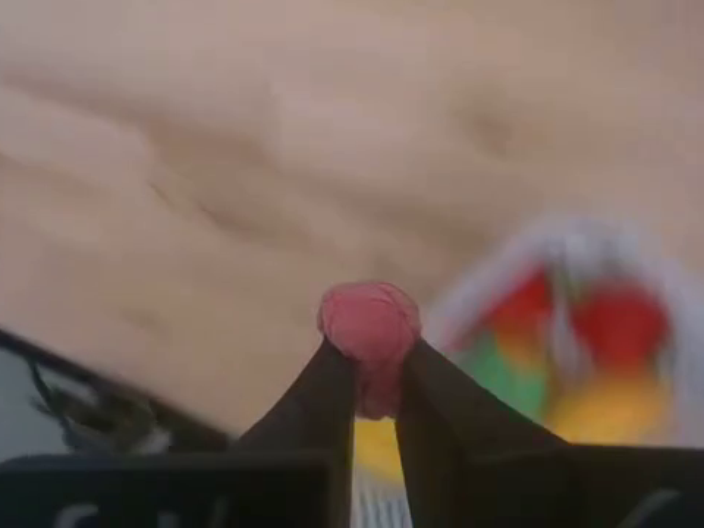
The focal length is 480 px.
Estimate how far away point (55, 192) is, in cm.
34.2
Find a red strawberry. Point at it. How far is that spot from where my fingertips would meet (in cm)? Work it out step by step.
Where the fingertips would meet: at (375, 346), depth ~ 10.9 cm
Red strawberry: at (618, 317), depth ~ 24.3 cm
Forward = object depth - fingertip depth = 24.3 - 10.9 = 13.4 cm
Right of the fingertips ~ 13.9 cm
Down from the fingertips ~ 0.8 cm
Straight-line distance = sqrt(forward**2 + right**2 + down**2) = sqrt(13.4**2 + 13.9**2 + 0.8**2) = 19.3 cm
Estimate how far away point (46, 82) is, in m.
0.317
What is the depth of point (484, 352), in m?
0.271
